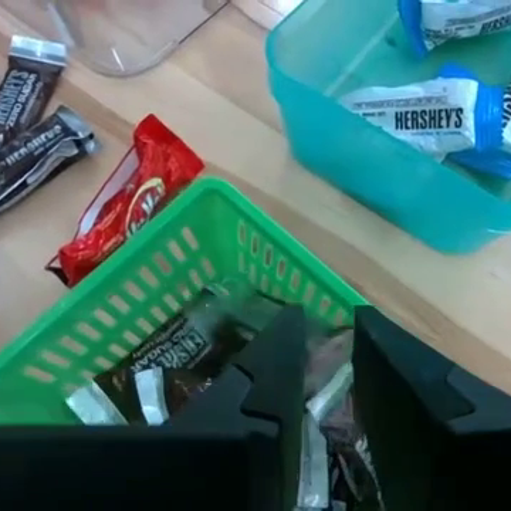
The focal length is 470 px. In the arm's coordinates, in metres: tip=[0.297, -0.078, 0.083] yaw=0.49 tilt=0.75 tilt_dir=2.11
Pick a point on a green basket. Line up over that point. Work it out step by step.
Green basket: pixel (213, 240)
Spot straight below the gripper: (332, 365)
Offset right in the picture ≈ -0.047 m
Offset up in the picture ≈ 0.051 m
Picture right, in the arm's axes = (cos(yaw), sin(yaw)) = (cos(0.49), sin(0.49)) = (0.882, 0.471)
Picture up, in the arm's axes = (-sin(yaw), cos(yaw)) = (-0.471, 0.882)
Move = offset right × picture right + offset up × picture up = -0.047 × (0.882, 0.471) + 0.051 × (-0.471, 0.882) = (-0.065, 0.023) m
Goal = tip + move = (0.297, -0.078) + (-0.065, 0.023) = (0.232, -0.055) m
Length of the move = √((-0.065)² + 0.023²) = 0.069 m
Lined up before moving (within 0.02 m)? 0.069 ≥ 0.02, so no
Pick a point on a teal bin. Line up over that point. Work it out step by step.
Teal bin: pixel (339, 51)
Spot straight below the gripper: (332, 365)
Offset right in the picture ≈ 0.009 m
Offset up in the picture ≈ 0.163 m
Picture right, in the arm's axes = (cos(yaw), sin(yaw)) = (cos(0.49), sin(0.49)) = (0.882, 0.471)
Picture up, in the arm's axes = (-sin(yaw), cos(yaw)) = (-0.471, 0.882)
Move = offset right × picture right + offset up × picture up = 0.009 × (0.882, 0.471) + 0.163 × (-0.471, 0.882) = (-0.069, 0.148) m
Goal = tip + move = (0.297, -0.078) + (-0.069, 0.148) = (0.228, 0.070) m
Length of the move = √((-0.069)² + 0.148²) = 0.163 m
Lined up before moving (within 0.02 m)? 0.163 ≥ 0.02, so no
